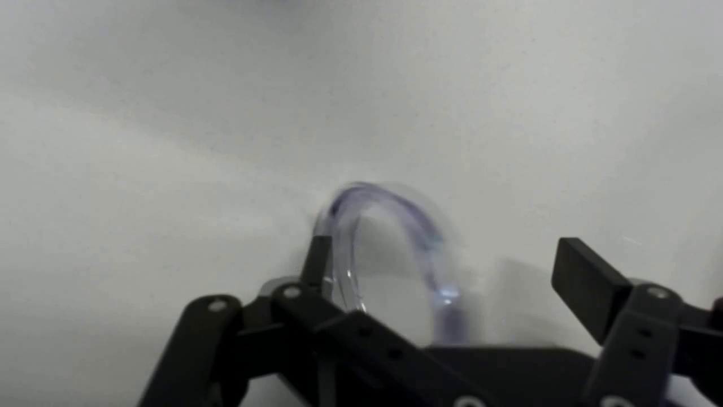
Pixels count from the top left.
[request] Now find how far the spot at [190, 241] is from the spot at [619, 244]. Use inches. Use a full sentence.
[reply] From the spot at [619, 244] to the spot at [190, 241] it is 7.4 inches.
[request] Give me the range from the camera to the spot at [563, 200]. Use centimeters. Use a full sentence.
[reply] The spot at [563, 200] sits 18.1 centimeters from the camera.
